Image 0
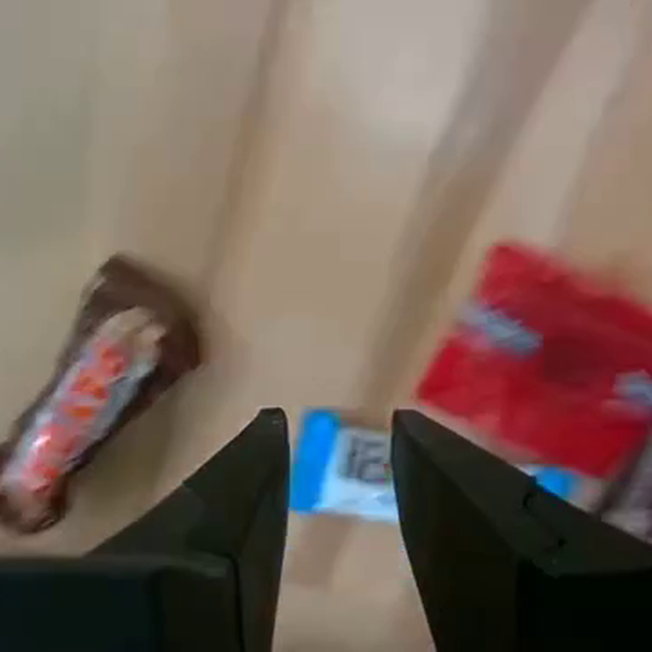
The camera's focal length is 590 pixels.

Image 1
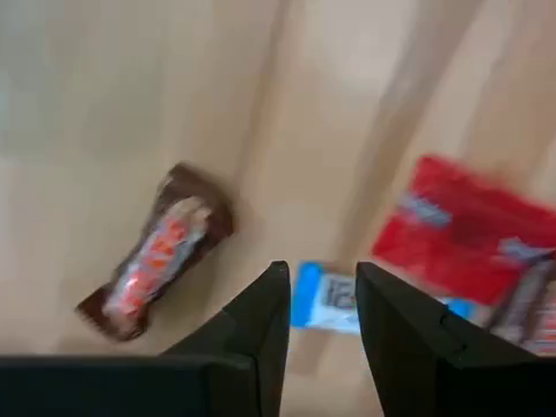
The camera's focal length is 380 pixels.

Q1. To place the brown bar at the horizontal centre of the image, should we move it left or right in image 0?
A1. Right

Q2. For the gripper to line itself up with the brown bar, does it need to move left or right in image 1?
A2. Left

